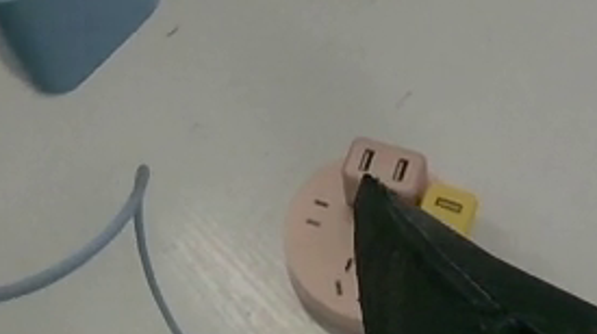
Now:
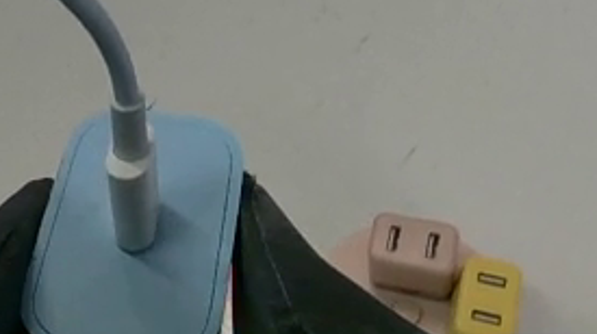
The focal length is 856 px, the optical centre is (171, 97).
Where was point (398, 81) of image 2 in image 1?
[405, 29]
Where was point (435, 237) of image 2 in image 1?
[404, 163]
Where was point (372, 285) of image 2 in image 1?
[347, 204]
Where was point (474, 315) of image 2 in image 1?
hidden
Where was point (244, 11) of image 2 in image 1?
out of view
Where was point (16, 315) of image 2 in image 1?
on the gripper
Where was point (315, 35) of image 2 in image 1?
out of view
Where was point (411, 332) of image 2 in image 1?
on the gripper
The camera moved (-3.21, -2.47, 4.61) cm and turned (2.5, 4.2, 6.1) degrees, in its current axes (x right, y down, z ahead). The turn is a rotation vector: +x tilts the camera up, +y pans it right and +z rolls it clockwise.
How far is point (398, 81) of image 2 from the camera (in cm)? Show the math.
Same point in image 1: (405, 29)
Lens distortion: small
With the camera's turn undone = (405, 29) rotated by (-2.5, -4.2, -6.1) degrees = (332, 47)
Disparity in x = 332 − 398 = -66 px
Pixels from centre = 332 − 171 = 161 px
Depth = (focal length × move right − pixels from centre × move ahead) ÷ disparity = (856 × (-3.21) − 161 × 4.61) ÷ (-66) = (-2747.76 − 742.21) ÷ (-66) = -3489.97 ÷ (-66) = 52.9 cm
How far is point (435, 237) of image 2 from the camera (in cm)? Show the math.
Same point in image 1: (404, 163)
Lens distortion: small
With the camera's turn undone = (404, 163) rotated by (-2.5, -4.2, -6.1) degrees = (346, 178)
Disparity in x = 346 − 435 = -89 px
Pixels from centre = 346 − 171 = 175 px
Depth = (focal length × move right − pixels from centre × move ahead) ÷ disparity = (856 × (-3.21) − 175 × 4.61) ÷ (-89) = (-2747.76 − 806.75) ÷ (-89) = -3554.51 ÷ (-89) = 39.9 cm
